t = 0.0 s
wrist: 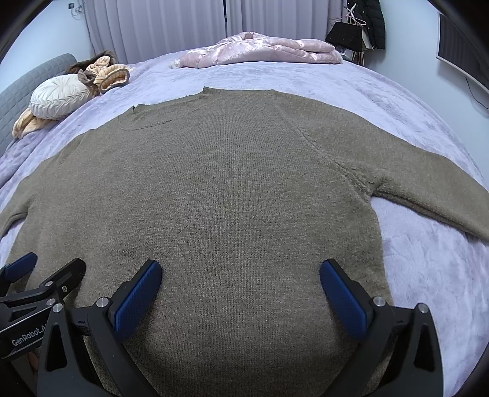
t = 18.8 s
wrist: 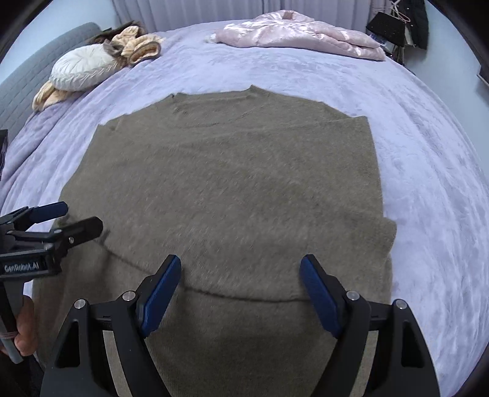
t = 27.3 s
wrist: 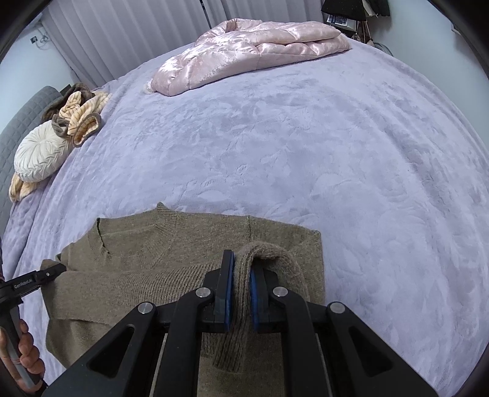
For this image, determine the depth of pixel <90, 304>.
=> 16.8 centimetres
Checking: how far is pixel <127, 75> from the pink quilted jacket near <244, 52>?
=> 99.4 centimetres
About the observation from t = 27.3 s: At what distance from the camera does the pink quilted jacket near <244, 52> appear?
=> 30.5 centimetres
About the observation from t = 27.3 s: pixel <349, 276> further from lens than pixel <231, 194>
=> No
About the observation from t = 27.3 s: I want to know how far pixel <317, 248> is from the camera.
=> 13.7 centimetres
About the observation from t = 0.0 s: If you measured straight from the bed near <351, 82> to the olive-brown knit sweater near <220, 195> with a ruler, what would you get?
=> 42.5 centimetres
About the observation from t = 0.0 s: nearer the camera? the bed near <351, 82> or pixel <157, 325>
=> Pixel <157, 325>
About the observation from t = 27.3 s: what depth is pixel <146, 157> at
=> 27.4 centimetres
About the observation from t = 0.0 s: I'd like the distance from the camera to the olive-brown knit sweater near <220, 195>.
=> 12.7 centimetres
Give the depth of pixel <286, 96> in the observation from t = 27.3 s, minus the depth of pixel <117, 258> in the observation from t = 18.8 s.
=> 10.6 centimetres
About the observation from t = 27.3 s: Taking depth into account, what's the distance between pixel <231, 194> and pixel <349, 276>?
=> 13.9 centimetres
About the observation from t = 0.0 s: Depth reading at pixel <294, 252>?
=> 9.8 centimetres
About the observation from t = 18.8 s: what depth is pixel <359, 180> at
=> 15.7 centimetres
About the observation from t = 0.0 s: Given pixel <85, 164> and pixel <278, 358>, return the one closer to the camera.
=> Pixel <278, 358>
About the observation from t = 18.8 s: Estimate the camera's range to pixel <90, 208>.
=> 16.5 centimetres
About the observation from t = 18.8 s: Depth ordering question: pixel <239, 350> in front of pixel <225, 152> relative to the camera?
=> Yes
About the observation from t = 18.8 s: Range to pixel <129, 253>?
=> 13.4 centimetres
